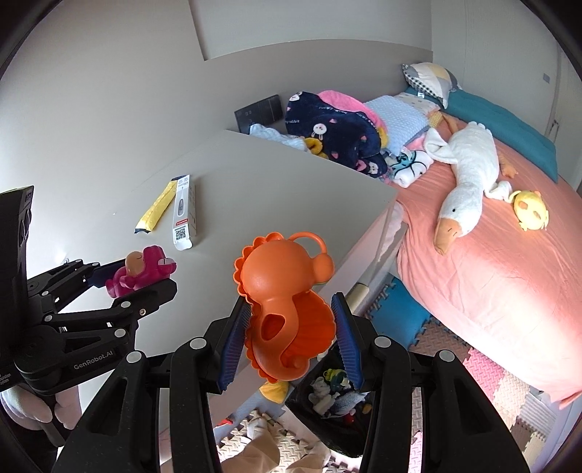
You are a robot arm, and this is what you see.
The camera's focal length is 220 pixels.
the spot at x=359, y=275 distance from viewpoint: 410 millimetres.
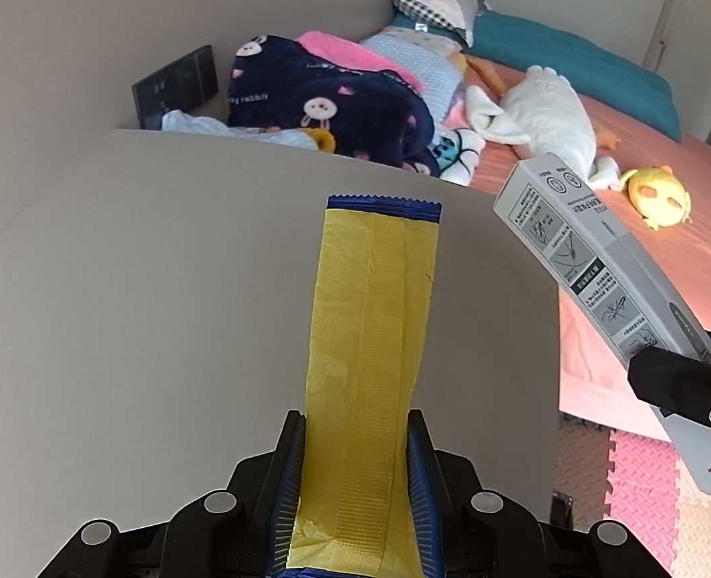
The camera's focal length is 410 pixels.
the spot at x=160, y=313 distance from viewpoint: 245 millimetres.
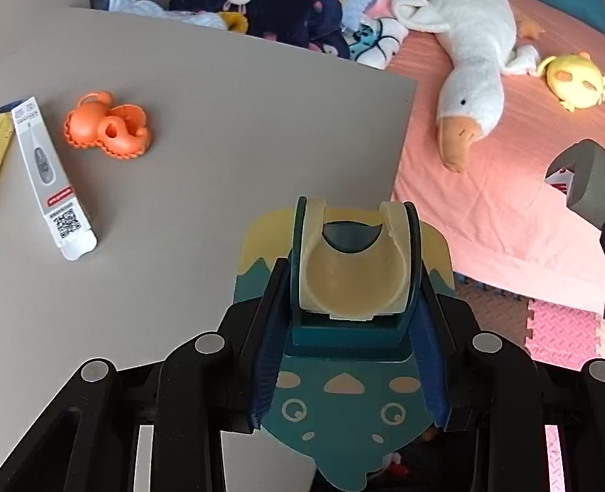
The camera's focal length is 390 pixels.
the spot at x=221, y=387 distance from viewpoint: 75 millimetres.
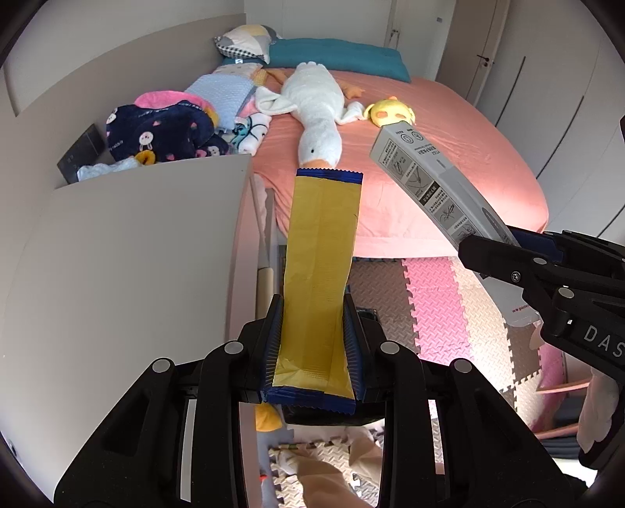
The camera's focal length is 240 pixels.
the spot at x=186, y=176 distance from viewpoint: 293 millimetres.
